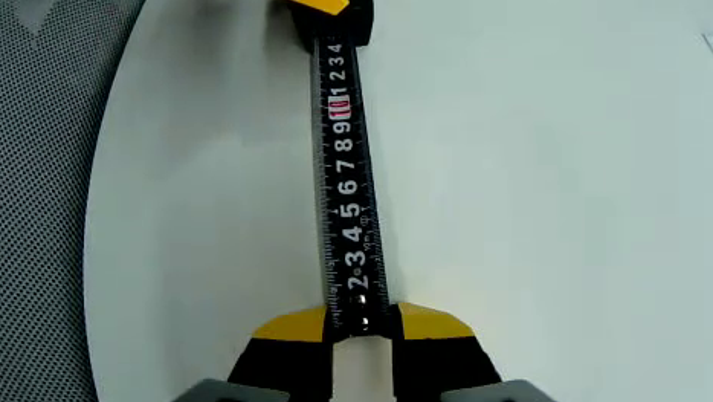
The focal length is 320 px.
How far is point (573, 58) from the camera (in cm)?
17.2
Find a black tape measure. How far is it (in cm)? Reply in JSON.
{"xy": [356, 295], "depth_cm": 11.3}
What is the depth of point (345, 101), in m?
0.144
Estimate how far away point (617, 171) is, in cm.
14.2
